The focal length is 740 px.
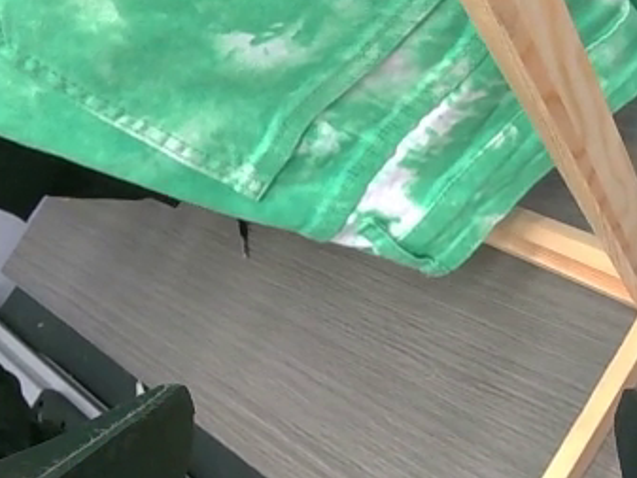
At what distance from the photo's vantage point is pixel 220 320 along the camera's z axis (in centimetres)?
59.6

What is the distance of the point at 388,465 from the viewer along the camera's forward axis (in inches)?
17.91

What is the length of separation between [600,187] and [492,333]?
19.5 cm

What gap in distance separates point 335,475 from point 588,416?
6.95 inches

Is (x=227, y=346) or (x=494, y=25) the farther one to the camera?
(x=227, y=346)

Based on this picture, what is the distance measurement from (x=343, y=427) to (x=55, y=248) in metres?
0.407

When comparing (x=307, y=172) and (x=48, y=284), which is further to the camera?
(x=48, y=284)

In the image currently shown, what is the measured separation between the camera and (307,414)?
508 millimetres

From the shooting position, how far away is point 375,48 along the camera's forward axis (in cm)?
31.3

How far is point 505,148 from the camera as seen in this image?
0.357 meters

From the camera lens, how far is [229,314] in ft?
1.943

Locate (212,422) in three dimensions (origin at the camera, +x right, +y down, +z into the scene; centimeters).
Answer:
(-7.8, 13.7, 55.3)

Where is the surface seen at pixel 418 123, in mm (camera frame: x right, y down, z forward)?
(47, -53, 345)

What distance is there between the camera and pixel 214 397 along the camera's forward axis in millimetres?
563

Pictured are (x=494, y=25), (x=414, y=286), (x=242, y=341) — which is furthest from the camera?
(x=242, y=341)

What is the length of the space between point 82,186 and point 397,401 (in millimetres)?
246

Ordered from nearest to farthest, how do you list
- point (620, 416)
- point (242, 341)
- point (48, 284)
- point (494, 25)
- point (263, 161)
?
point (620, 416), point (494, 25), point (263, 161), point (242, 341), point (48, 284)

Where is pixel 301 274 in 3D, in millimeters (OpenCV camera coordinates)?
(-12, 28, 567)

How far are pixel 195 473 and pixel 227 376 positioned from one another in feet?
0.251

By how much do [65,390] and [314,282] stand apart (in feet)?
0.852

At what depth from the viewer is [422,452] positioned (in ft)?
1.460

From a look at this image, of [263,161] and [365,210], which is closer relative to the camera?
[263,161]

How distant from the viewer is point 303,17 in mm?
296
